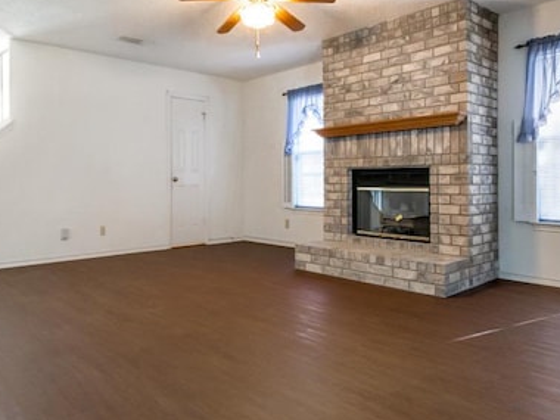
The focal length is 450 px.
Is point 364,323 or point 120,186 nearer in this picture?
point 364,323

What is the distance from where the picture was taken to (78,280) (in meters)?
4.61

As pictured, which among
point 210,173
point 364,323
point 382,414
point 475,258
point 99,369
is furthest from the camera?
point 210,173

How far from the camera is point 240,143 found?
765 centimetres

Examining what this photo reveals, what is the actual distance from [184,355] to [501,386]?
1701 millimetres

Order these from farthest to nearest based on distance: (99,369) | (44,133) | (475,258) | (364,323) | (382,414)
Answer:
(44,133) → (475,258) → (364,323) → (99,369) → (382,414)

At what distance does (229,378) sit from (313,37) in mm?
4153

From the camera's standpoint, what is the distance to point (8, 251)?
5233mm

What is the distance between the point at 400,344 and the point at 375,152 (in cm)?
255

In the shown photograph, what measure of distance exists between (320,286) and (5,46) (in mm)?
4787

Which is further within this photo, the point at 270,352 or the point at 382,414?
the point at 270,352

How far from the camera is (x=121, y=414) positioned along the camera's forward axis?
2055mm

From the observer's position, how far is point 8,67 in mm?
5234

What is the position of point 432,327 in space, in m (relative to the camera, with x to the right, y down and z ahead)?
(1.05, 0.80, 3.26)

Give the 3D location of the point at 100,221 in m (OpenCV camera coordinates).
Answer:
(-2.41, 0.15, 6.00)

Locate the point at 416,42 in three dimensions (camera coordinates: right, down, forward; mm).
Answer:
(1372, -1708, 4548)

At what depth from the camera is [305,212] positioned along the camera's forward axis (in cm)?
671

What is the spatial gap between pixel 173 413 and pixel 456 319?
224 cm

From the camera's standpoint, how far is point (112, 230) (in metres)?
6.13

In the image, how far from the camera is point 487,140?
4552 millimetres

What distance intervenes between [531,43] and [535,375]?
129 inches

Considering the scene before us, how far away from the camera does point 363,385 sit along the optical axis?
2370 mm

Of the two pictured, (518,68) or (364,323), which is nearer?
(364,323)
